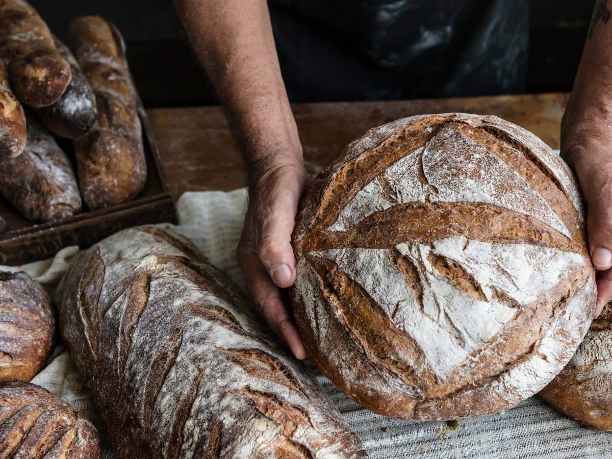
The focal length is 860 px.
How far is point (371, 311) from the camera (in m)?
0.851
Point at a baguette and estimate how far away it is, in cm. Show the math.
Position in the image: (115, 117)
Edges: (98, 18), (117, 203)
Size in pixels = √((117 − 98)² + (203 − 18)²) = 186 px
Real size ≈ 25.0 cm
Depth = focal length × real size / size in pixels = 860 × 25.0 / 186 = 115.6 cm
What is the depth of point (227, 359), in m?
0.871
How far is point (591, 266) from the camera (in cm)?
87.3
